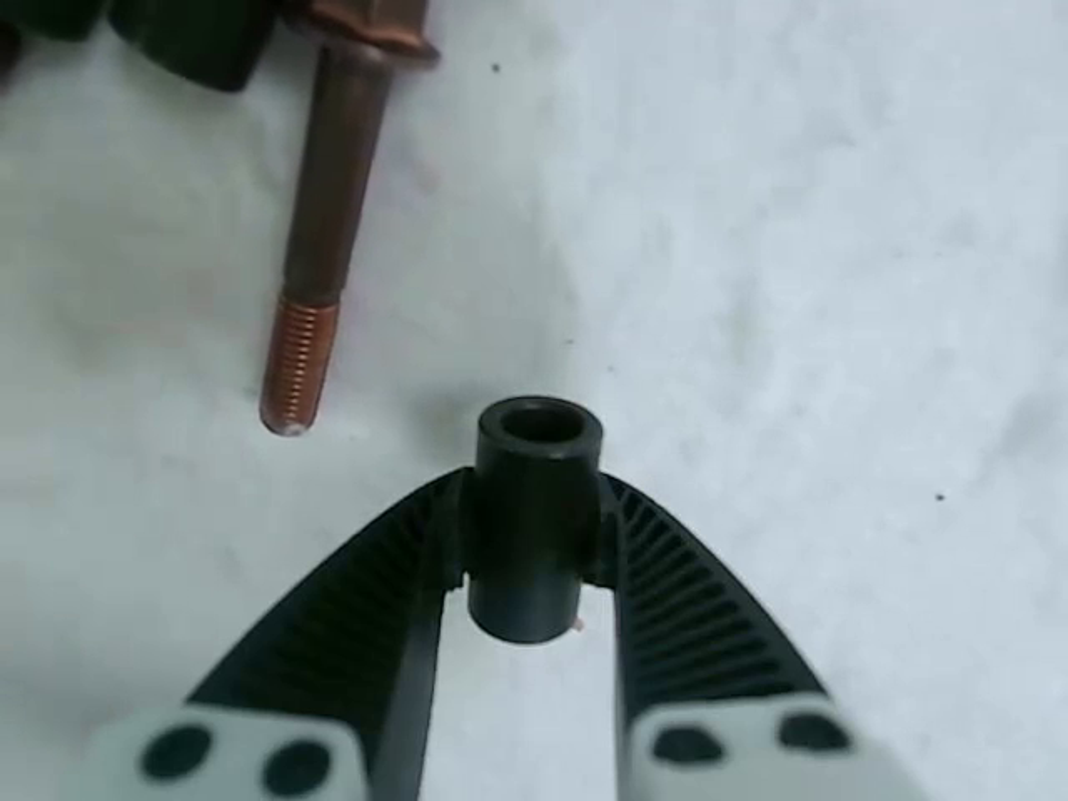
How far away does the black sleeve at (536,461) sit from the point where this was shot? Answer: The black sleeve at (536,461) appears at a camera distance of 11.2 cm.
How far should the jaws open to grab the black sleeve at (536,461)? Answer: The span of the black sleeve at (536,461) from edge to edge is 2.0 cm.
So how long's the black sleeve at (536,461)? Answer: Measured along its longest side, the black sleeve at (536,461) is about 4.2 cm.
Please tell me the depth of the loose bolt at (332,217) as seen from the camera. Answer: Looking through the camera, the loose bolt at (332,217) is about 11.5 cm away.
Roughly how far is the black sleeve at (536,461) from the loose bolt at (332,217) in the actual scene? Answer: The distance separating the black sleeve at (536,461) and the loose bolt at (332,217) is roughly 4.8 cm.
